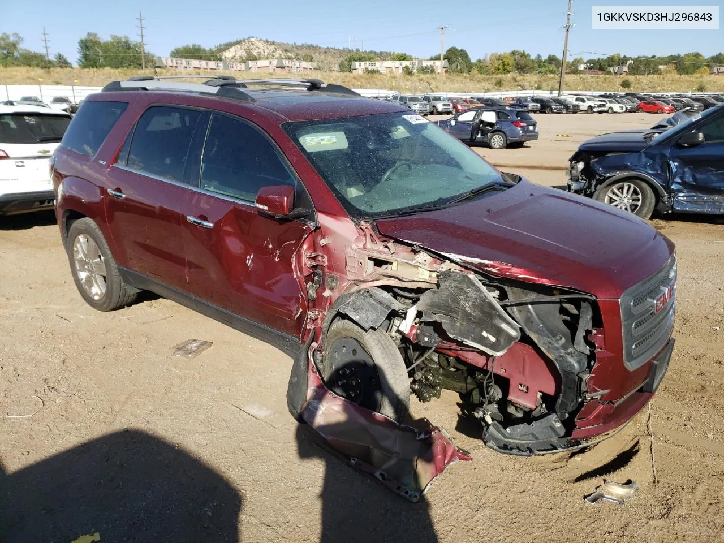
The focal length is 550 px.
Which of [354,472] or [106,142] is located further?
[106,142]

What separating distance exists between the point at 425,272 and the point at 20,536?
93.0 inches

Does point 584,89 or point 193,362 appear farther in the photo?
point 584,89

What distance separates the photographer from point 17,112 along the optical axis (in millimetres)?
8156

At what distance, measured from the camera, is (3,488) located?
9.86ft

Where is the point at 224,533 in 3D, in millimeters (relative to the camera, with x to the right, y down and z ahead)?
(-668, 1269, 2691)

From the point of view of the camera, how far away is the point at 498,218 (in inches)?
127

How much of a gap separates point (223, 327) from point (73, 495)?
2207mm

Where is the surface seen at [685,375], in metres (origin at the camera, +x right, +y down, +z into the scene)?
(2.34, 0.75, 4.00)

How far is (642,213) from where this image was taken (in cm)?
806

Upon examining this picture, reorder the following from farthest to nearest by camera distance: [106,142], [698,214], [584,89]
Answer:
[584,89] → [698,214] → [106,142]

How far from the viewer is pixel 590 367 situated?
2668 mm

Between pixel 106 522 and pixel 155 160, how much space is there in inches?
103

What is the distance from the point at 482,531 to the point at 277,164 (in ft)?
7.81

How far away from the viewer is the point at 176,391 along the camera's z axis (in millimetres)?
3957

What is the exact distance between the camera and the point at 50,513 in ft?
9.22

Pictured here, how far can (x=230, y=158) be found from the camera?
3.78 m

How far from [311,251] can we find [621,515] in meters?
2.14

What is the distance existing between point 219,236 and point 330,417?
4.71 ft

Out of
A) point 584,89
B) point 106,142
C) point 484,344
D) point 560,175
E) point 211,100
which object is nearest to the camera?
point 484,344

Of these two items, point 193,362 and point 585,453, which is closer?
point 585,453

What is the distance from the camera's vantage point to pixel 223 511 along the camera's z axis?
283cm

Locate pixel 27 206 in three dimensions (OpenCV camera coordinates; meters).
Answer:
(-4.81, -0.93, 7.98)
